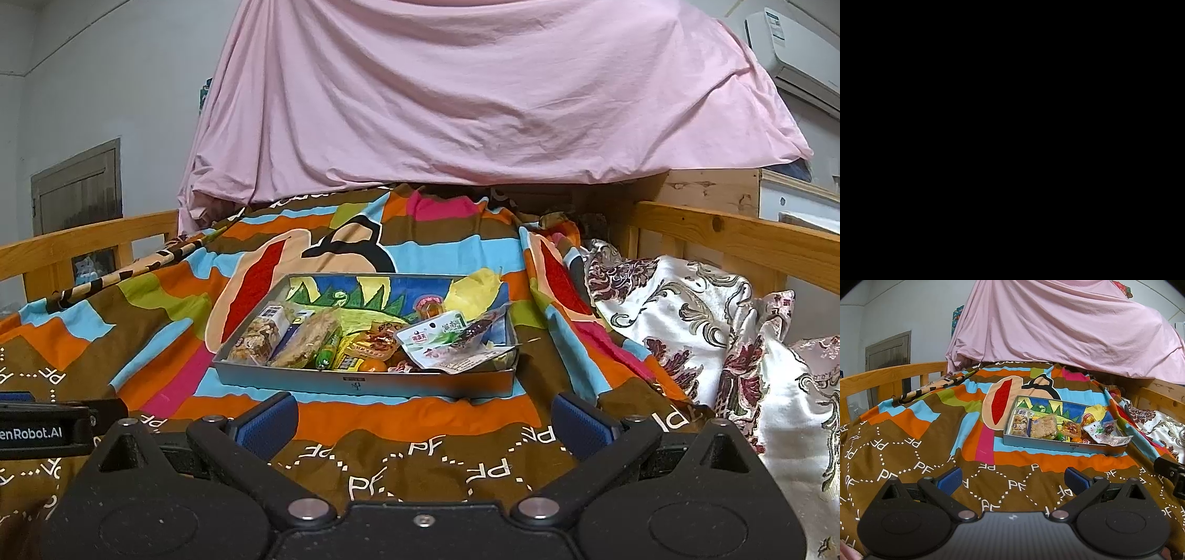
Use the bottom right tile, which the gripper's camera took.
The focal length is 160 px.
Query: Order the grey metal tray at pixel (1055, 447) and the red-orange packet at pixel (1072, 428) by distance to the camera: which is closest?
Result: The grey metal tray.
Query: Order the white-green pouch at pixel (1096, 430) and the point at (1003, 327) by distance to the camera: which is closest?
Result: The white-green pouch at pixel (1096, 430).
Query: Order the point at (894, 408) and the point at (1128, 363) by distance to the camera: which is closest?
Result: The point at (894, 408).
Query: Order the nut bar pack at pixel (1020, 424) and the point at (999, 476) by distance to the camera: which is closest?
Result: The point at (999, 476).
Query: Order the point at (1135, 415) and the rice cake pack at pixel (1044, 426) by distance to the camera: which is closest?
Result: The rice cake pack at pixel (1044, 426).
Query: What depth would a depth sensor at the camera report for the point at (931, 341)? (Unit: inches)
Result: About 43 inches.
